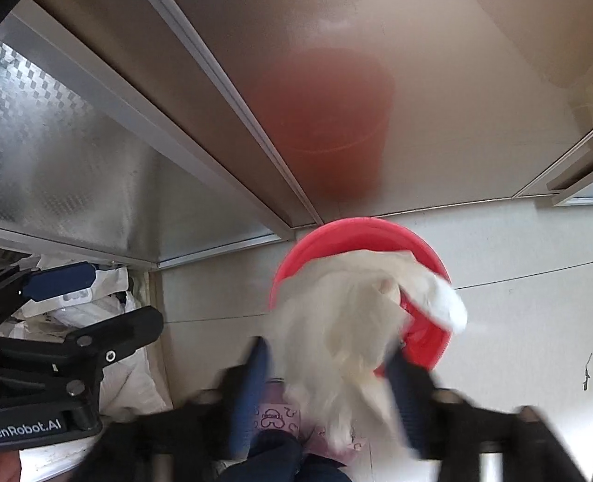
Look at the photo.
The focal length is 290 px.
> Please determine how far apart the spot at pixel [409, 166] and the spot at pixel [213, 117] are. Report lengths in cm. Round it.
Best guess: 22 cm.
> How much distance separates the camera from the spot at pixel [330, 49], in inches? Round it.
5 in from the camera.
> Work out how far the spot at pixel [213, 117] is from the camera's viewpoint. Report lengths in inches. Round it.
Estimated at 7 in.
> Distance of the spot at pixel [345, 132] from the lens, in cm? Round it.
Looks like 23 cm.
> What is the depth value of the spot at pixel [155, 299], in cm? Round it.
The spot at pixel [155, 299] sits about 61 cm away.
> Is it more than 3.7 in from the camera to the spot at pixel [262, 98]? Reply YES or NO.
YES
